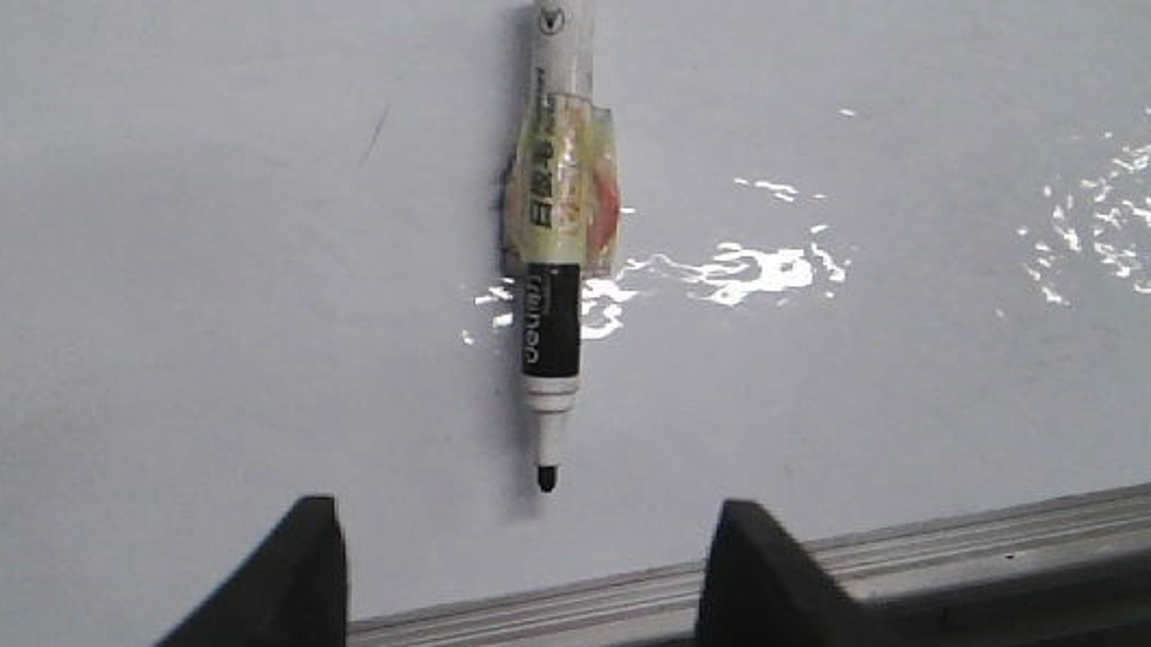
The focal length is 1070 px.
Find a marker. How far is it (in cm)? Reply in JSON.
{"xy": [557, 226], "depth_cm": 24.2}
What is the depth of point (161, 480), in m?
0.258
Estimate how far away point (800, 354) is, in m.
0.286
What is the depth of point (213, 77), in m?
0.258
